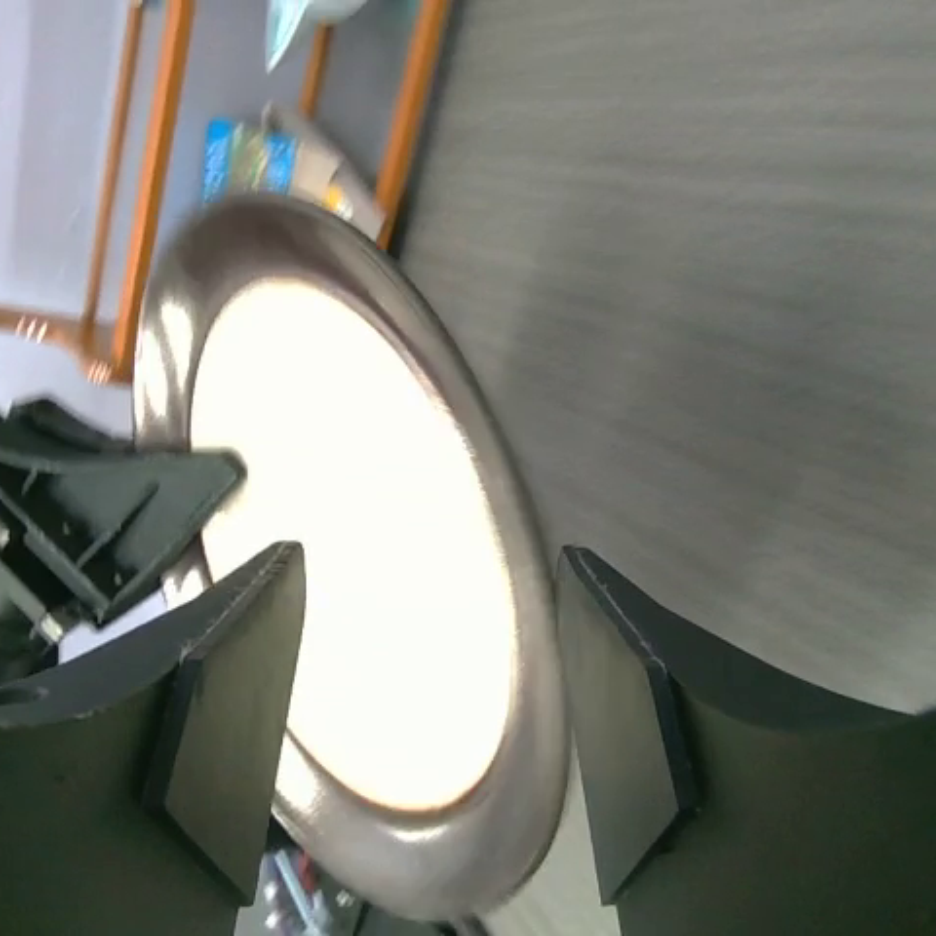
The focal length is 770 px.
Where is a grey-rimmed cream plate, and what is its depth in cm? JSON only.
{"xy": [431, 849], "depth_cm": 20.5}
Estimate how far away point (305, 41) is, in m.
0.597
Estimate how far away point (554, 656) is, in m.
0.151
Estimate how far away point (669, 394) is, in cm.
32.3
